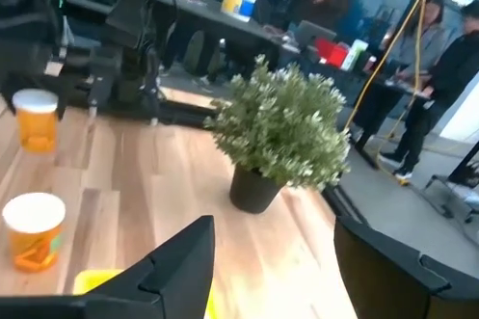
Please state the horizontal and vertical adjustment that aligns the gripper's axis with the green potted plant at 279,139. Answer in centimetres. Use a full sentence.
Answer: The alignment correction needed for the green potted plant at 279,139 in the gripper's own frame is 2.5 cm right and 4.1 cm down.
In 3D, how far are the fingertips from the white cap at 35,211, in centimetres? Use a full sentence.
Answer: The distance from the fingertips to the white cap at 35,211 is 26.2 cm.
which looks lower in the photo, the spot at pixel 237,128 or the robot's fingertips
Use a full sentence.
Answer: In the photo, the robot's fingertips appear lower than the spot at pixel 237,128.
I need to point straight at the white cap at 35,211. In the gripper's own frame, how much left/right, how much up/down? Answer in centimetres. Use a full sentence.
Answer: The alignment correction needed for the white cap at 35,211 in gripper coordinates is 20.2 cm left and 7.3 cm down.
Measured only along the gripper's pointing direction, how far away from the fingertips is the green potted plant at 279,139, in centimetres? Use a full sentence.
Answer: In the pointing direction, the distance still to close between the jaws and the green potted plant at 279,139 is 28.7 cm.
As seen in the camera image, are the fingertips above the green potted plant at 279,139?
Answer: No.
